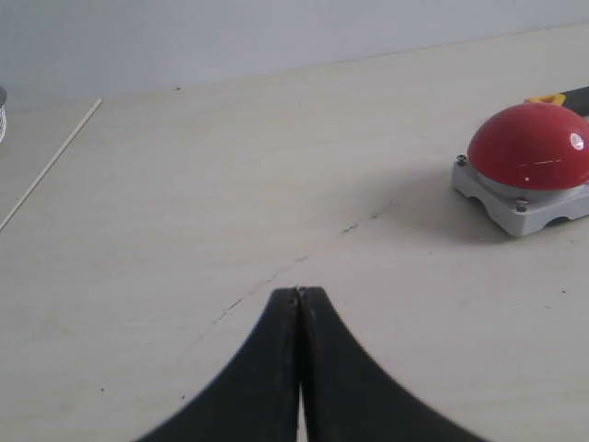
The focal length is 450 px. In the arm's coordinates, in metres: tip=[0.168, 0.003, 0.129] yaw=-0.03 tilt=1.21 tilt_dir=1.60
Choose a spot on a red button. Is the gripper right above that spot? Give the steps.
Red button: at (531, 145)
Spot straight below the gripper: below the picture
Error right in the picture ≈ 0.145 m
Error up in the picture ≈ 0.183 m
Picture right, in the arm's axes = (cos(yaw), sin(yaw)) = (cos(-0.03), sin(-0.03)) = (1.000, -0.030)
Picture up, in the arm's axes = (-sin(yaw), cos(yaw)) = (0.030, 1.000)
Move = error right · picture right + error up · picture up = 0.145 · (1.000, -0.030) + 0.183 · (0.030, 1.000) = (0.150, 0.179) m
New position = tip + move = (0.168, 0.003) + (0.150, 0.179) = (0.318, 0.182) m
Distance to move = √(0.150² + 0.179²) = 0.234 m
Lined up (within 0.02 m)? 0.234 ≥ 0.02, so no
